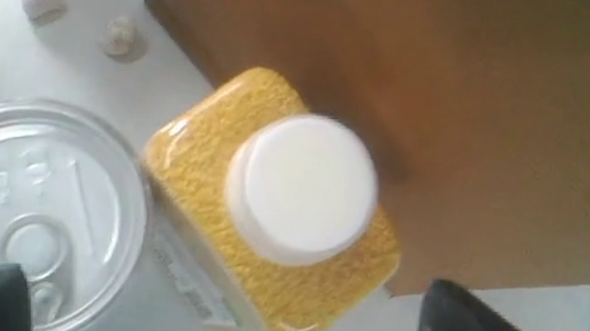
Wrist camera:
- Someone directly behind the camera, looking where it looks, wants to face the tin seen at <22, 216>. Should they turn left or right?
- Left.
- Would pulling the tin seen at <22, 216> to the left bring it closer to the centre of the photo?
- No.
